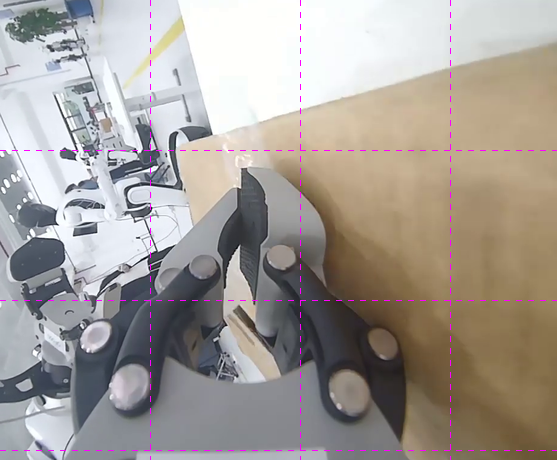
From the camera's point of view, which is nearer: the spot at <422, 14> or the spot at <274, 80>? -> The spot at <422, 14>.
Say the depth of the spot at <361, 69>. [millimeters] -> 243 millimetres.
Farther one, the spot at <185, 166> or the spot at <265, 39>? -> The spot at <265, 39>.
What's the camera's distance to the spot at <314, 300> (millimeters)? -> 79 millimetres.
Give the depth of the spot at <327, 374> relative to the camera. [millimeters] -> 66 millimetres.
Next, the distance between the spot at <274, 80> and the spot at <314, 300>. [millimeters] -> 335 millimetres.
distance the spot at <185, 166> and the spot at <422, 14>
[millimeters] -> 201 millimetres.
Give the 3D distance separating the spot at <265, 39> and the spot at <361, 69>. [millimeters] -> 148 millimetres.
